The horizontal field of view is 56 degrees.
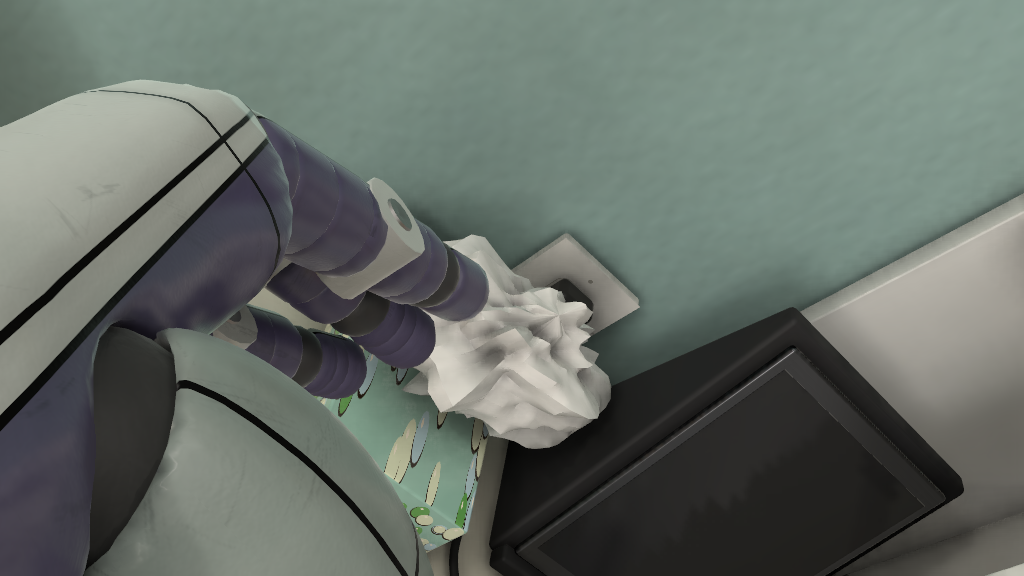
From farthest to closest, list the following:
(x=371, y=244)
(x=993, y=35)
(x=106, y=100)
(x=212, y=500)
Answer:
(x=993, y=35) → (x=371, y=244) → (x=106, y=100) → (x=212, y=500)

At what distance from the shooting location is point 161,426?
80 millimetres

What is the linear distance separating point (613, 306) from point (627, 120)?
0.517 feet

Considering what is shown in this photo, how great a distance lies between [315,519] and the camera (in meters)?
0.083

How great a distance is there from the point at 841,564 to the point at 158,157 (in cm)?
67.3

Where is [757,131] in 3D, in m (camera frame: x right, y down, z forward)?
(0.162, -0.103, 0.642)

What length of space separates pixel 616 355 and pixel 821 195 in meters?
0.214

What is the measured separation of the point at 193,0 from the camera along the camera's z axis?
640 mm

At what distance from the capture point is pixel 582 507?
646 mm

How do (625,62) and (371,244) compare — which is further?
(625,62)

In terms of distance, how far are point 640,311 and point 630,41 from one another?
22.7cm

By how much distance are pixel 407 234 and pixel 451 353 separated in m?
0.405

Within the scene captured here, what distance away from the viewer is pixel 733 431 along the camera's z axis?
617 mm

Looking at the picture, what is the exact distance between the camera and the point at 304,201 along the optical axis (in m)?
0.141

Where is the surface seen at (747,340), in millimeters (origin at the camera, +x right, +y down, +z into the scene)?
(147, 33, 606)

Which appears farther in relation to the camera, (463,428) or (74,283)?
(463,428)

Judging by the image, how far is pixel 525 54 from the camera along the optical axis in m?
0.630

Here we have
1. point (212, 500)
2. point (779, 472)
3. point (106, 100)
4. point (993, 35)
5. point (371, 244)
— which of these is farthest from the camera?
point (779, 472)

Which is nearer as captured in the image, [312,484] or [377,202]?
[312,484]

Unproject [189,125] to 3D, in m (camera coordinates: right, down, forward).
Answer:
(-0.036, -0.018, 0.109)

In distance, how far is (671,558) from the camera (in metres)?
0.672

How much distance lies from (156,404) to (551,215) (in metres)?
0.636

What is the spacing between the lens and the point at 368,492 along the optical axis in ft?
0.294
